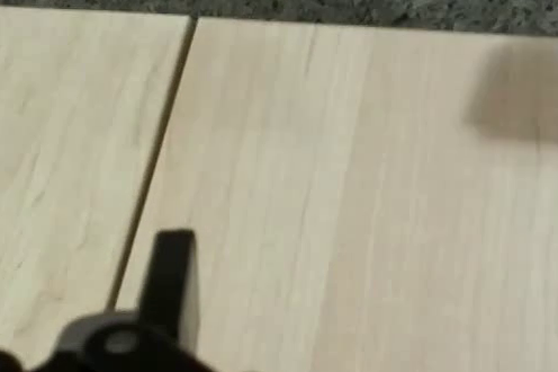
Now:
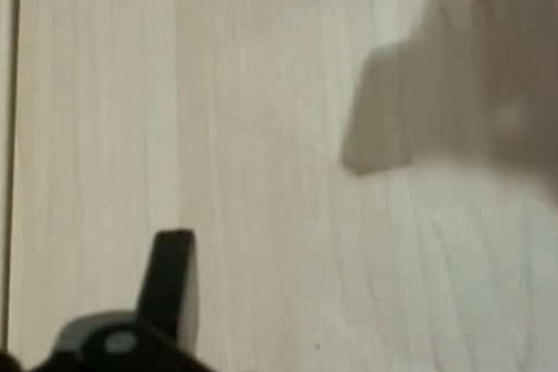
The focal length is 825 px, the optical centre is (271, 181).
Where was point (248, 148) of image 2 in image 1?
[406, 230]
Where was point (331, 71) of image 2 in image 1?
[493, 196]
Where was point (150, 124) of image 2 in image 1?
[314, 182]
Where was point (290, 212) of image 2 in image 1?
[435, 291]
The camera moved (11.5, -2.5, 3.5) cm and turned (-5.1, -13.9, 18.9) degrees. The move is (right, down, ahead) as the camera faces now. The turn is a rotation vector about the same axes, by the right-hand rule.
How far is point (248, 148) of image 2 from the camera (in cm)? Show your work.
In image 1: (406, 230)
Lens distortion: small
Without the rotation = (406, 230) rotated by (5.1, 13.9, -18.9) degrees = (618, 74)
Parallax in x = 618 - 248 = 370 px
Pixels from centre = 618 - 271 = 347 px
Depth = (focal length · move right - pixels from centre · move ahead) / parallax = (825 · 11.5 - 347 · 3.5) / 370 = (9487.5 - 1214.5) / 370 = 8273 / 370 = 22.4 cm
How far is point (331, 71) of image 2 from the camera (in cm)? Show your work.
In image 1: (493, 196)
Lens distortion: small
Without the rotation = (493, 196) rotated by (5.1, 13.9, -18.9) degrees = (705, 5)
Parallax in x = 705 - 331 = 374 px
Pixels from centre = 705 - 271 = 434 px
Depth = (focal length · move right - pixels from centre · move ahead) / parallax = (825 · 11.5 - 434 · 3.5) / 374 = (9487.5 - 1519) / 374 = 7968.5 / 374 = 21.3 cm
